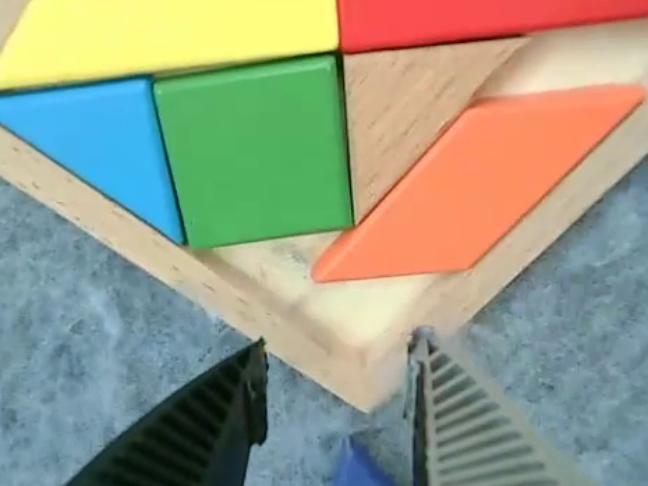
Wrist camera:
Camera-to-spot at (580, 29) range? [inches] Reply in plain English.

The depth at the spot at (580, 29) is 5.0 inches.

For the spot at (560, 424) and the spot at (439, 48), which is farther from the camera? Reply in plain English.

Of the spot at (560, 424) and the spot at (439, 48), the one with the larger depth is the spot at (560, 424).

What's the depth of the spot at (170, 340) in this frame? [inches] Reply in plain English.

Relative to the camera, the spot at (170, 340) sits at a depth of 6.1 inches.

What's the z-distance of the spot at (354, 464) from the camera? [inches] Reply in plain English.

From where the picture was taken, the spot at (354, 464) is about 6.4 inches away.

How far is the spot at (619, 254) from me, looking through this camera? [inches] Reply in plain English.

Along the camera's viewing axis, the spot at (619, 254) is 5.9 inches out.

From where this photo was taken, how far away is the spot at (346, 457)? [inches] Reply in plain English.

The range from the camera to the spot at (346, 457) is 6.4 inches.

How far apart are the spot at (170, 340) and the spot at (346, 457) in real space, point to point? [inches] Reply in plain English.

The segment joining the spot at (170, 340) and the spot at (346, 457) has a length of 2.2 inches.

